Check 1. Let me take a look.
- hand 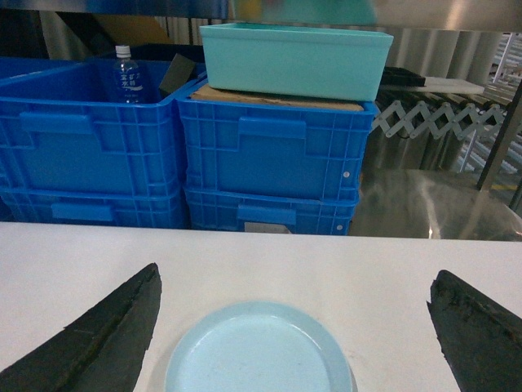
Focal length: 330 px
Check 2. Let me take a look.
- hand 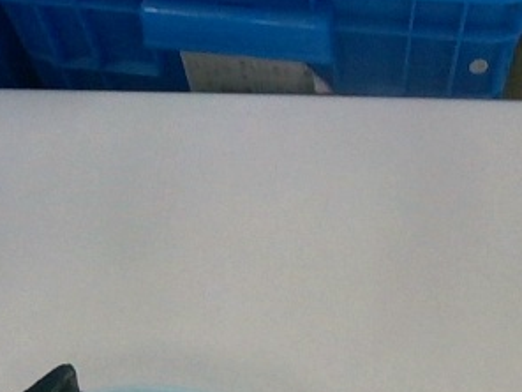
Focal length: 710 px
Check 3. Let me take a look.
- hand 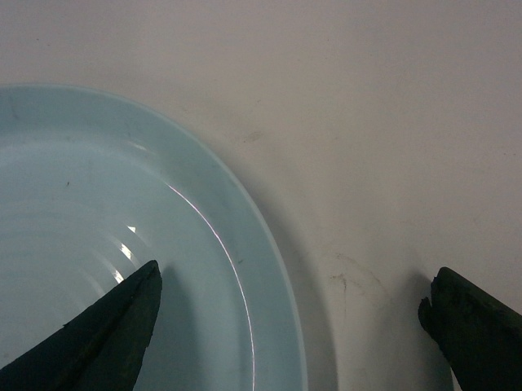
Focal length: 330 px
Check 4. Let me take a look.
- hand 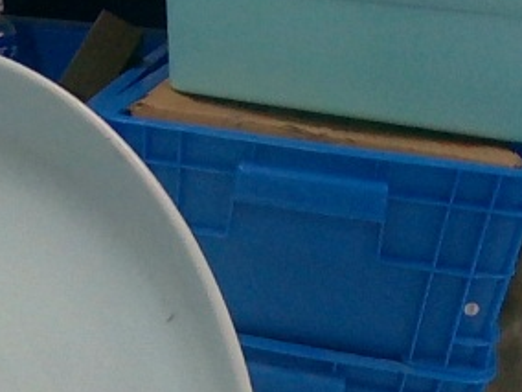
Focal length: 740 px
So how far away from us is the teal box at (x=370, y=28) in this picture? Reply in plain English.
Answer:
The distance from the camera to the teal box at (x=370, y=28) comes out to 57.0 centimeters.
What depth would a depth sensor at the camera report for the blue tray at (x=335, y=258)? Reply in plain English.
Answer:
As far as I can tell, the blue tray at (x=335, y=258) is 54.6 centimeters from the camera.
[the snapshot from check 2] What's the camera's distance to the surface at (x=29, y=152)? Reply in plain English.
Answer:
Relative to the camera, the surface at (x=29, y=152) sits at a depth of 37.6 centimeters.
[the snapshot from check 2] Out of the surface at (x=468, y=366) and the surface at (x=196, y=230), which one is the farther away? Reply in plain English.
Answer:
Of the surface at (x=468, y=366) and the surface at (x=196, y=230), the one with the larger depth is the surface at (x=196, y=230).
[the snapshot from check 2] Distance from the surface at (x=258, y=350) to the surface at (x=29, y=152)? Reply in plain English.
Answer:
The straight-line distance between the surface at (x=29, y=152) and the surface at (x=258, y=350) is 16.8 centimeters.
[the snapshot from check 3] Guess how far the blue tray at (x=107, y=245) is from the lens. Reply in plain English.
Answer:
The camera sees the blue tray at (x=107, y=245) at a depth of 10.6 centimeters.
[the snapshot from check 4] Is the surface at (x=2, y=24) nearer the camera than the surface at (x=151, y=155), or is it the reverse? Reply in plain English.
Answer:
Of the two, the surface at (x=2, y=24) and the surface at (x=151, y=155), the one nearest the camera is the surface at (x=151, y=155).
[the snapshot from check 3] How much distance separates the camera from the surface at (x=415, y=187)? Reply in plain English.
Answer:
The surface at (x=415, y=187) sits 11.3 centimeters from the camera.
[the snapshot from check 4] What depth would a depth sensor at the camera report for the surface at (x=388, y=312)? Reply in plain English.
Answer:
The scene depth at the surface at (x=388, y=312) is 55.7 centimeters.
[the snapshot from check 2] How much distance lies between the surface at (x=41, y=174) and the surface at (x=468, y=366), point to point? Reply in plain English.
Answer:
In the real scene, the surface at (x=41, y=174) and the surface at (x=468, y=366) are separated by 22.8 centimeters, point to point.
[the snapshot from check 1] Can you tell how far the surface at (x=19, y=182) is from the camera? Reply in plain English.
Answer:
The surface at (x=19, y=182) lies at roughly 55.3 centimeters from the camera.
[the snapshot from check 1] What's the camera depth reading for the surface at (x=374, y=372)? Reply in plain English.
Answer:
The depth of the surface at (x=374, y=372) is 34.9 centimeters.
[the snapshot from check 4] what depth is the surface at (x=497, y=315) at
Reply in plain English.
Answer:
As far as I can tell, the surface at (x=497, y=315) is 55.5 centimeters from the camera.
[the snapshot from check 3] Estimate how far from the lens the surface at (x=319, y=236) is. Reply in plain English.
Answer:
Along the camera's viewing axis, the surface at (x=319, y=236) is 10.7 centimeters out.
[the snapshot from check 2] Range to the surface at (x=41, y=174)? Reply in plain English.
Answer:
The distance from the camera to the surface at (x=41, y=174) comes out to 36.8 centimeters.
